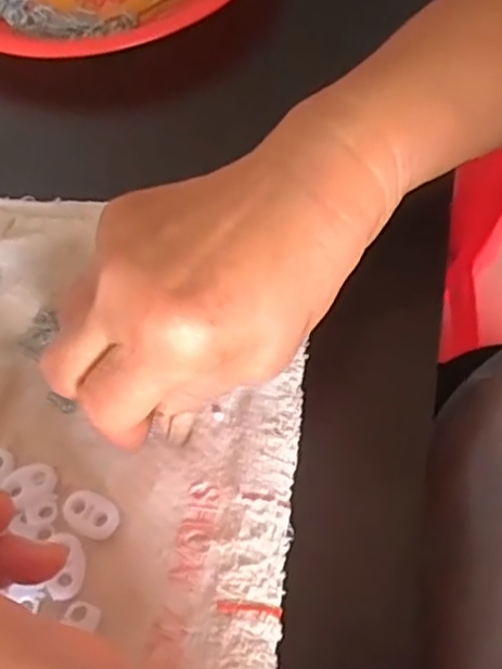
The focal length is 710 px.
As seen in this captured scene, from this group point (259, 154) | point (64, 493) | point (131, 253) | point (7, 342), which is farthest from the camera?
point (7, 342)

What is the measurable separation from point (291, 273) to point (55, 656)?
0.125m

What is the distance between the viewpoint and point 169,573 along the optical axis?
26.3 cm

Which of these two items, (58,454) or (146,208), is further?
(58,454)

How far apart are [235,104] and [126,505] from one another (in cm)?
25.7

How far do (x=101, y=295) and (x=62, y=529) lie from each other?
0.099m

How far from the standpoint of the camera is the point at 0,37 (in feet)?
1.270

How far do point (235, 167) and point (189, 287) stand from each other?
0.060m

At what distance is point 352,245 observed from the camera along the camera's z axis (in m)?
0.237

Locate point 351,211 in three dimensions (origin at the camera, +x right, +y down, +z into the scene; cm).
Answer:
(3.3, -4.1, 23.4)

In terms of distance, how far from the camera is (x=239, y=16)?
426 mm

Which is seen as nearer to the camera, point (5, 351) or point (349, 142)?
point (349, 142)

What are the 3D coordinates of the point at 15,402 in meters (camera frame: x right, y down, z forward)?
(-0.098, 0.028, 0.298)

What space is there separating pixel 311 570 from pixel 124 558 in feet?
1.369

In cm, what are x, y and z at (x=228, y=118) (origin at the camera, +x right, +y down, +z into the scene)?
(-1.4, -13.3, 42.9)

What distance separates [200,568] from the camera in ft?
0.855

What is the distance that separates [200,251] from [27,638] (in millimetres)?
116

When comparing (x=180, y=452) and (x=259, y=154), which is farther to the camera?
(x=180, y=452)

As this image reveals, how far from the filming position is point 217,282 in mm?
216

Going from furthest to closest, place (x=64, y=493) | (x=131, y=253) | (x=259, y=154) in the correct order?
(x=64, y=493) > (x=259, y=154) > (x=131, y=253)

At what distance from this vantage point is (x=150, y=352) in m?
0.217

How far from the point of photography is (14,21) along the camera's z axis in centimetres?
42.0

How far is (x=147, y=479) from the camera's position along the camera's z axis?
0.282 meters
